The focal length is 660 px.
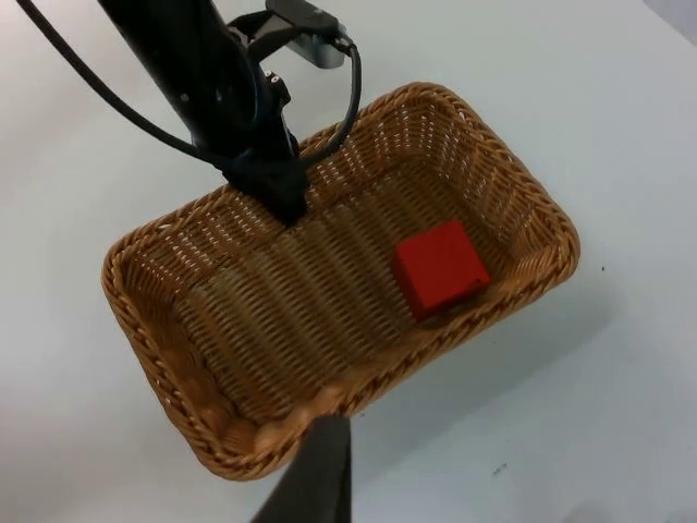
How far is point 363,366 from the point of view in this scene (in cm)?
46.2

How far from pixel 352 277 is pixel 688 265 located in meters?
0.256

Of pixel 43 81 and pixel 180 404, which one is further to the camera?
pixel 43 81

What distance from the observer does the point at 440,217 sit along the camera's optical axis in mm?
520

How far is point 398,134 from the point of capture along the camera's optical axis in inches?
20.53

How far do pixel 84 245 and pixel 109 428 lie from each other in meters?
0.152

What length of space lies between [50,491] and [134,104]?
0.329 metres

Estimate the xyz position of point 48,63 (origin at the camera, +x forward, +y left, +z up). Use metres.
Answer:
(0.613, 0.273, 0.198)

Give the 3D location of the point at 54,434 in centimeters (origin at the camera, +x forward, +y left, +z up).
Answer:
(47.6, 20.8, -11.0)

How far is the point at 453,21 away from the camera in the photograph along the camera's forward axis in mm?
616

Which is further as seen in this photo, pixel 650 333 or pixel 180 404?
pixel 650 333

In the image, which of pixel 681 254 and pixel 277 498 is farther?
pixel 681 254

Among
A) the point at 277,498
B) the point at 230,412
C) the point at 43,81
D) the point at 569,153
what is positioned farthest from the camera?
the point at 43,81

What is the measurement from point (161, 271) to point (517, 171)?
266 millimetres

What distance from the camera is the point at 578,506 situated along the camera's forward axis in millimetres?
443

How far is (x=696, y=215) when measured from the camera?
527 mm

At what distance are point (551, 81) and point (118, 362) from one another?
0.429 metres

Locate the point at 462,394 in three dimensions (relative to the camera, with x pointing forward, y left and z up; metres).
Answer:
(0.475, -0.082, -0.082)

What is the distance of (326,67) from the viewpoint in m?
0.429

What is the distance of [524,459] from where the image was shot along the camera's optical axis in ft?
1.497

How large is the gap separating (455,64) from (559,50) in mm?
93

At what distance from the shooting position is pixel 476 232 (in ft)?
1.689

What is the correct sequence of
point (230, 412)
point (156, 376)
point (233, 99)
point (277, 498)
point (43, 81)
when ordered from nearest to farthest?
point (277, 498), point (233, 99), point (156, 376), point (230, 412), point (43, 81)
